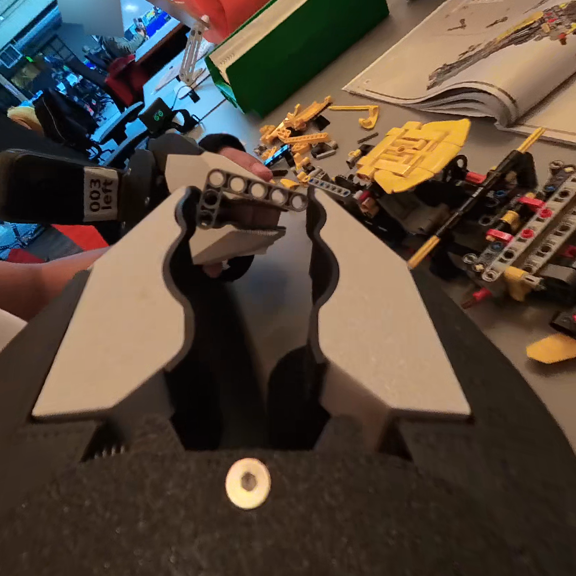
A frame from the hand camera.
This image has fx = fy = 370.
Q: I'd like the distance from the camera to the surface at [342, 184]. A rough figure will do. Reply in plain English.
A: The estimated depth of the surface at [342, 184] from the camera is 34 centimetres.
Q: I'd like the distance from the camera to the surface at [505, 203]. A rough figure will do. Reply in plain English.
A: The estimated depth of the surface at [505, 203] from the camera is 23 centimetres.
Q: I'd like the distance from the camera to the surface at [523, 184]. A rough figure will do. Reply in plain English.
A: The estimated depth of the surface at [523, 184] from the camera is 25 centimetres.
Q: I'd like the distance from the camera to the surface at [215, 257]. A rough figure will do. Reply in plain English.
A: The estimated depth of the surface at [215, 257] from the camera is 19 centimetres.
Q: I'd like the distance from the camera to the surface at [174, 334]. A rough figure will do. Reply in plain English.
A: The estimated depth of the surface at [174, 334] from the camera is 8 centimetres.
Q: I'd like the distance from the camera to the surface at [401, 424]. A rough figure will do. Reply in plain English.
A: The estimated depth of the surface at [401, 424] from the camera is 7 centimetres.
